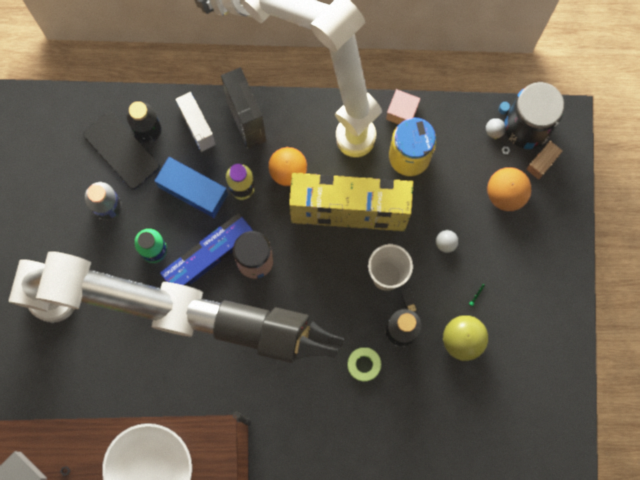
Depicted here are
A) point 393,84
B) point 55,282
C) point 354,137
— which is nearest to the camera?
point 55,282

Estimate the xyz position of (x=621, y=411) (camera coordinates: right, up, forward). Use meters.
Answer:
(0.714, -0.406, 2.911)

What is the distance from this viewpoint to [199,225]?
88.88 inches

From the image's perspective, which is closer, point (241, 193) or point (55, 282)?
point (55, 282)

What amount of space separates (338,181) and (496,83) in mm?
1068

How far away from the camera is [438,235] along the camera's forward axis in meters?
2.23

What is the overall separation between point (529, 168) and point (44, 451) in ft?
3.29

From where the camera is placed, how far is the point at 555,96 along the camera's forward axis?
2150 millimetres

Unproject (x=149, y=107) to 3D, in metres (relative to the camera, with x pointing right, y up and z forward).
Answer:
(-0.305, 0.237, 2.196)

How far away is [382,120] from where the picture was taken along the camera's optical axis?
7.528ft

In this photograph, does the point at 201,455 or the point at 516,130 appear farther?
the point at 516,130

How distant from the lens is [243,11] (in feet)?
6.79

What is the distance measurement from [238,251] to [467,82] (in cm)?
113.9

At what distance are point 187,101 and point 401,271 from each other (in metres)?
0.49

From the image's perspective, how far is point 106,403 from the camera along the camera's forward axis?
219.8 cm

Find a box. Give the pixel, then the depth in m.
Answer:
(195,122), 2.218 m

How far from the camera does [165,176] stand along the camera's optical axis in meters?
2.22

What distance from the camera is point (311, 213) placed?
216.1 cm
